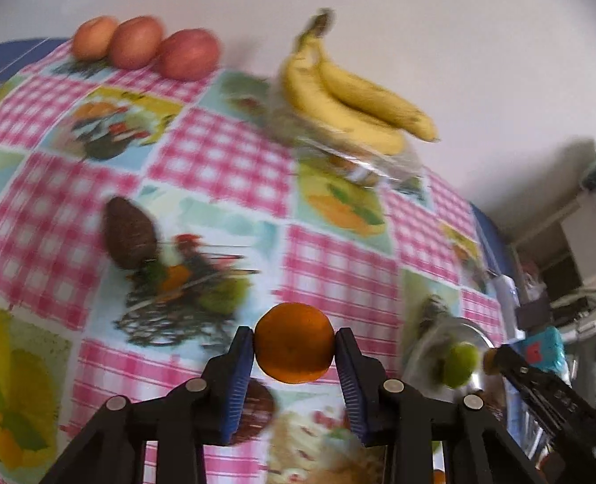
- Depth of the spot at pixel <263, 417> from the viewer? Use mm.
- approximately 127 mm
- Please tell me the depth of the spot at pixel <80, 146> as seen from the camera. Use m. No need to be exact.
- approximately 0.17 m
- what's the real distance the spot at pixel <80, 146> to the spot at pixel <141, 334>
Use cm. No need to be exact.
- approximately 17 cm
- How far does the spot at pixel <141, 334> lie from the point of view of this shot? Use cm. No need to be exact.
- approximately 14 cm
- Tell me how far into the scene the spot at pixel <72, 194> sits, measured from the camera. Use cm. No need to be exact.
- approximately 15 cm
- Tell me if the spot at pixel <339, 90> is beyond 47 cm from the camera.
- nope
